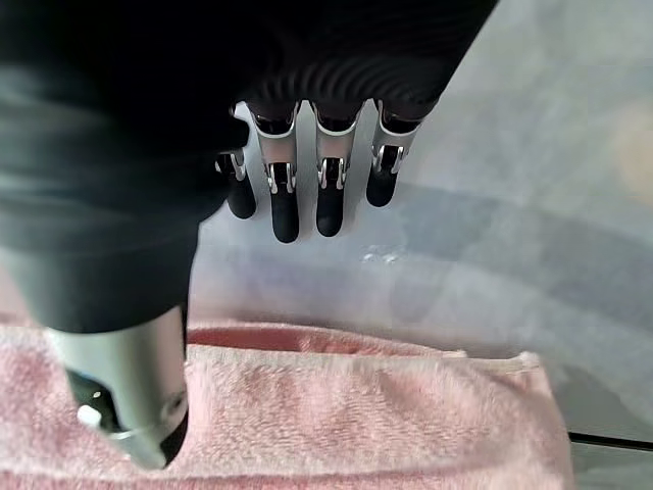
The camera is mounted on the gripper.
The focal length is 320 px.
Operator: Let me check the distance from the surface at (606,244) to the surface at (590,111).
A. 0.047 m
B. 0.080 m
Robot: B
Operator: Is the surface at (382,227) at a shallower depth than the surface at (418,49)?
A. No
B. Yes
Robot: A
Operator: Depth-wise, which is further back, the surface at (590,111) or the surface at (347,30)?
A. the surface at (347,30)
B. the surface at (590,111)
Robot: B
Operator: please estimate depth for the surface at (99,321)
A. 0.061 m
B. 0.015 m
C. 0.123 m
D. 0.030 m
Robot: A
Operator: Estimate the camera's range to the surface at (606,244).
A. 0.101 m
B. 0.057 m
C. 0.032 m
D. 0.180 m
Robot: D
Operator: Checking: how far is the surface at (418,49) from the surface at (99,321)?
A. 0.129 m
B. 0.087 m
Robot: B
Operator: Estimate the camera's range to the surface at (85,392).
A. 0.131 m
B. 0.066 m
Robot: B
